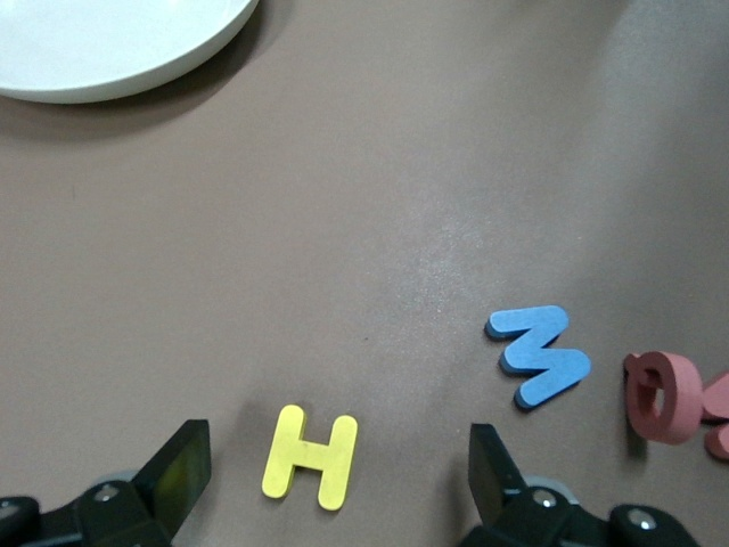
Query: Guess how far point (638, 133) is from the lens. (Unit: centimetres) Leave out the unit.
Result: 22.4
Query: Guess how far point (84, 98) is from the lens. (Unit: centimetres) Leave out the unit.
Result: 21.4
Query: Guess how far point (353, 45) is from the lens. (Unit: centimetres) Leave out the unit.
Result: 25.0
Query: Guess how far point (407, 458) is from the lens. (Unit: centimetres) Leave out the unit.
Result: 16.3
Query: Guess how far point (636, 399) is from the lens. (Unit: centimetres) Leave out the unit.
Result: 16.4
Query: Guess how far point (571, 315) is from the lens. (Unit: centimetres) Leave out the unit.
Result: 18.5
